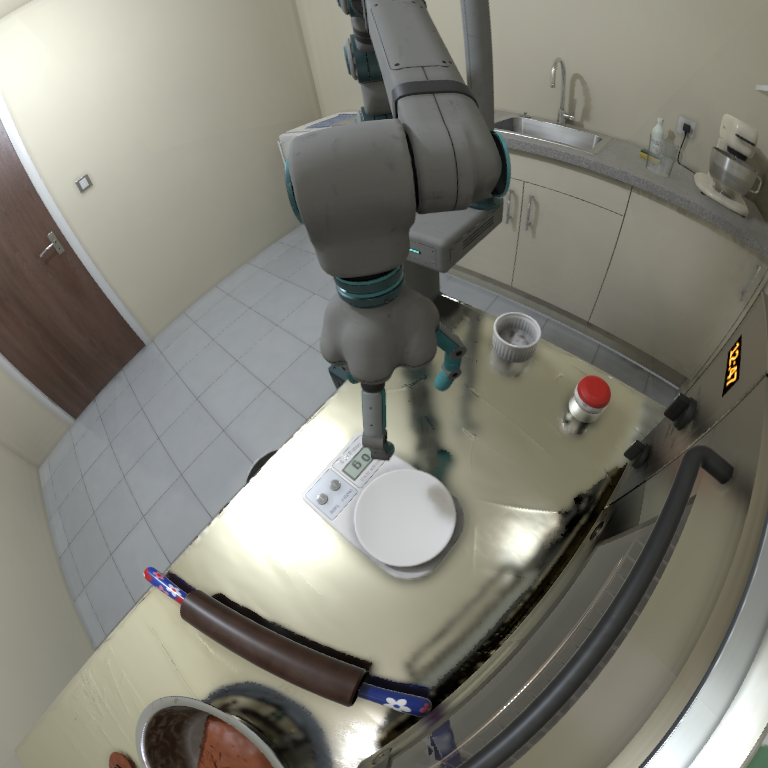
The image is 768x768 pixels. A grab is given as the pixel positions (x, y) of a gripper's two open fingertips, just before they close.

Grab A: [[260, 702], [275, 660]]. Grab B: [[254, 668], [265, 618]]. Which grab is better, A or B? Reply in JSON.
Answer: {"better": "B", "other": "finger_hits_object"}

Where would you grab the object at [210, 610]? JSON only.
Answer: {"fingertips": [[258, 669], [275, 624]]}

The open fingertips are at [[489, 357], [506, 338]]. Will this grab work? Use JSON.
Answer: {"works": true}

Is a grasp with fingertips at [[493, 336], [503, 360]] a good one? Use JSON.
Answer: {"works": false, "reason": "finger_hits_object"}

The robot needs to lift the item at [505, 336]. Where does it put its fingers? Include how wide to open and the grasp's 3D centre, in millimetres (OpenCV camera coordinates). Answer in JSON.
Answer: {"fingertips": [[488, 346], [536, 358]], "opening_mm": 90, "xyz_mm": [233, -57, 588]}

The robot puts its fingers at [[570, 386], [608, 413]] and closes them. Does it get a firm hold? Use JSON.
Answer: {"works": true}

